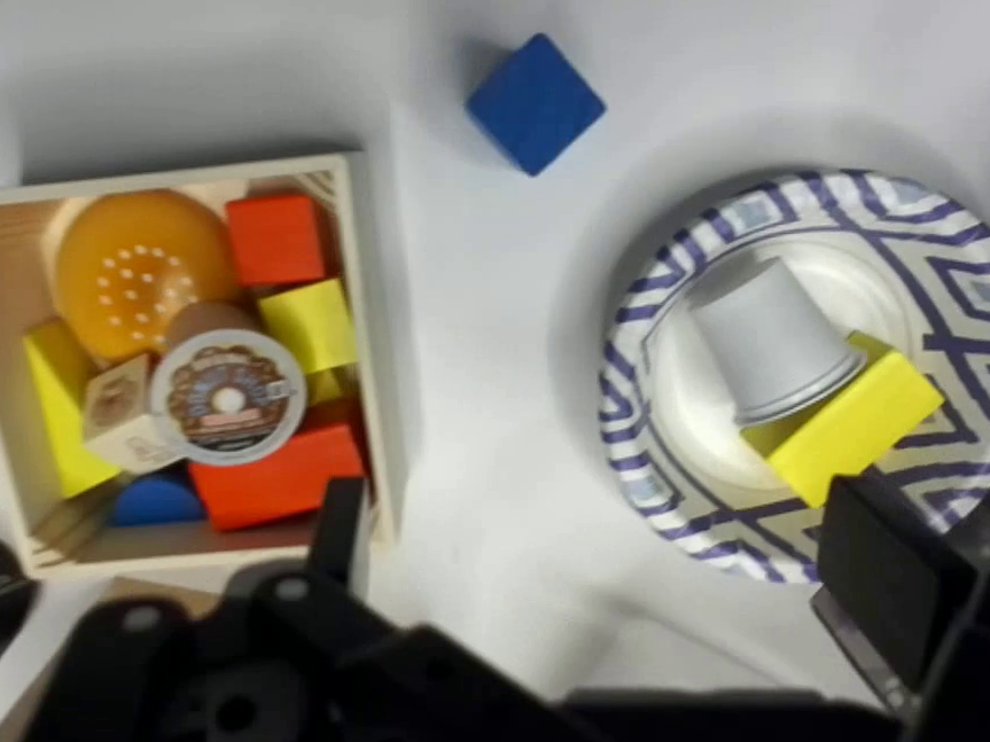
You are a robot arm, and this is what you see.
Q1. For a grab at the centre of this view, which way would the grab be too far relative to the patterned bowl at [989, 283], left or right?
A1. Left

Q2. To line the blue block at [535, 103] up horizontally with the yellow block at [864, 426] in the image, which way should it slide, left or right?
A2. Right

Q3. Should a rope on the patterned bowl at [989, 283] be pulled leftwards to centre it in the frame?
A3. Yes

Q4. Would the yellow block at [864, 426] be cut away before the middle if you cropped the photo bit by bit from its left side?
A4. No

